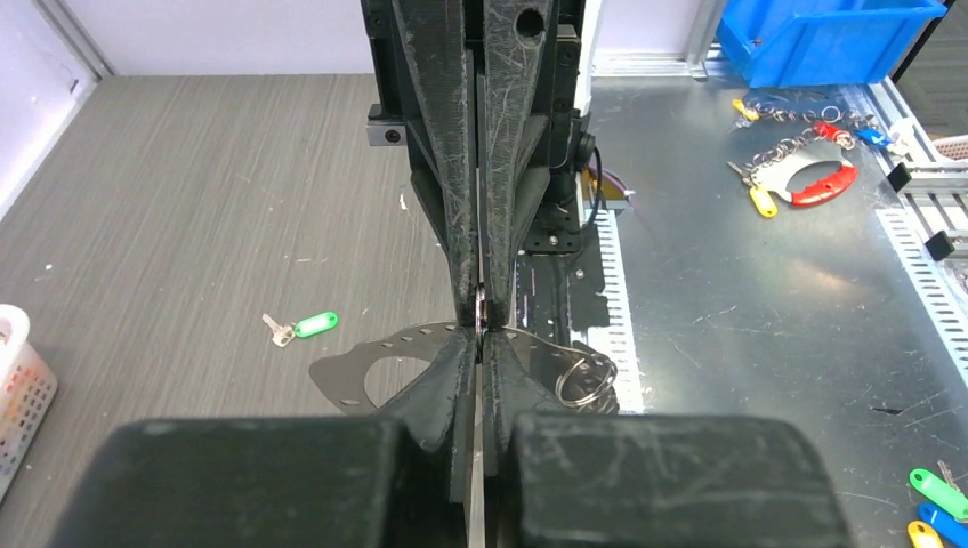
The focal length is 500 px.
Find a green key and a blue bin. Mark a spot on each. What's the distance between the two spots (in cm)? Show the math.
Green key: pixel (317, 324), depth ≈ 56.4 cm
Blue bin: pixel (798, 42), depth ≈ 69.5 cm
Gap in the image plane ≈ 74.8 cm
Depth gap = 69.5 - 56.4 = 13.1 cm
Straight-line distance = √(gap in the image plane² + depth gap²) = √(74.8² + 13.1²) = 75.9 cm
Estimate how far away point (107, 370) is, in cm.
54.5
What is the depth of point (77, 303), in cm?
59.4
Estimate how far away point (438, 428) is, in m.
0.074
